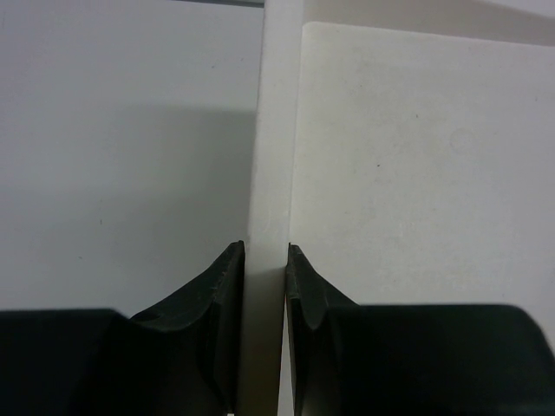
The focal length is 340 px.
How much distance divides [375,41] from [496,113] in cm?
6.8

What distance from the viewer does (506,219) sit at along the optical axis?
0.160 meters

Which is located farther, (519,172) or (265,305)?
(519,172)

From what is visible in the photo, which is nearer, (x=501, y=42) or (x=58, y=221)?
(x=501, y=42)

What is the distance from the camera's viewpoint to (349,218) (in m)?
0.153

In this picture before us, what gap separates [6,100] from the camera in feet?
1.262

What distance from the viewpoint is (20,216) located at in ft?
1.235

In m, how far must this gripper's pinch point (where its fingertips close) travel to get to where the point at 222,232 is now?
0.247

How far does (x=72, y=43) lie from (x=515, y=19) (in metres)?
0.438

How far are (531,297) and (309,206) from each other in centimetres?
11.5

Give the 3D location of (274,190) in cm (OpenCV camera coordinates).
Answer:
(-0.2, -0.6, 12.2)

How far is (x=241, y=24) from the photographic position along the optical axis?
40.9cm

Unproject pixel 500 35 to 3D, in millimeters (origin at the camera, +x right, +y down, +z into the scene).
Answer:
(109, -86, 167)

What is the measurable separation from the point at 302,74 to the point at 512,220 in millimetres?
121

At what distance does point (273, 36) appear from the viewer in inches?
5.32

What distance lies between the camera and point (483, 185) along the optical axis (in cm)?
16.0

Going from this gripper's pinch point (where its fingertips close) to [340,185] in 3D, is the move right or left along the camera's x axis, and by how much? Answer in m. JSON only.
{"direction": "right", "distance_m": 0.034}

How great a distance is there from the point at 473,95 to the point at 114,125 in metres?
0.368

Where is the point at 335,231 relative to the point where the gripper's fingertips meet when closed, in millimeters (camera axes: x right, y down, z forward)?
(31, -8, 2)

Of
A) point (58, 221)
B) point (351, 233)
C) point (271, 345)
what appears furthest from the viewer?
point (58, 221)

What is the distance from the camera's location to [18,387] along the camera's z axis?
0.095ft

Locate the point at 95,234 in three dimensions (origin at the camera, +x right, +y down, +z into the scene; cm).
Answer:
(-20.8, 2.9, 38.0)

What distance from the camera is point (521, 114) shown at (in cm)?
16.6

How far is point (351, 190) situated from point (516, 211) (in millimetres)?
81

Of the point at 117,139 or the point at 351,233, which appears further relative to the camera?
the point at 117,139

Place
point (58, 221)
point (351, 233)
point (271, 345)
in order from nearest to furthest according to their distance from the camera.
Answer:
point (271, 345)
point (351, 233)
point (58, 221)

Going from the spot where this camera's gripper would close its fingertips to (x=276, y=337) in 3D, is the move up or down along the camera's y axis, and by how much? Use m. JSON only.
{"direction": "down", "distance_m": 0.024}
